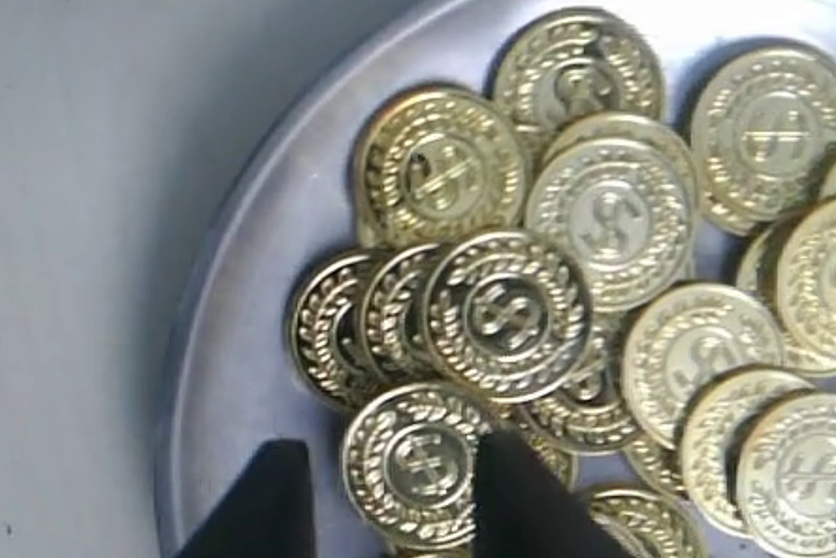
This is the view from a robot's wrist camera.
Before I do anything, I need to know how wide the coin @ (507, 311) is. 3.4 cm.
